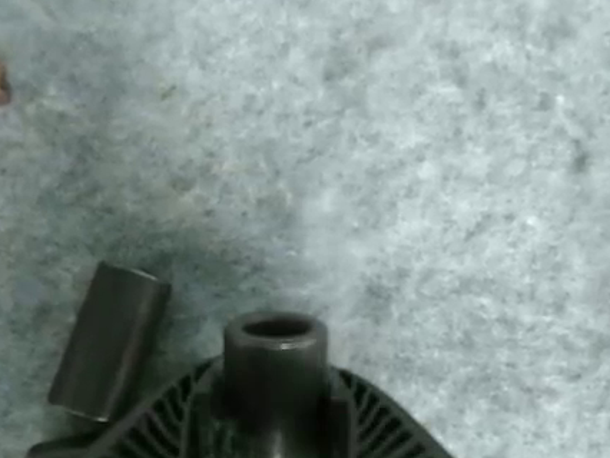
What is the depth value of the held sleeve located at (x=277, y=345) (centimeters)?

11.2 cm

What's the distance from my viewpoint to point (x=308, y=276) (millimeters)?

153 mm

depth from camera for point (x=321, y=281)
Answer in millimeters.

153 mm

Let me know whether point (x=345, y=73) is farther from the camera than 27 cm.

Nope

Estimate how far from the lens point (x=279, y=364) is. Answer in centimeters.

11.1 cm

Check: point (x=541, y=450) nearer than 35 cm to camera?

Yep

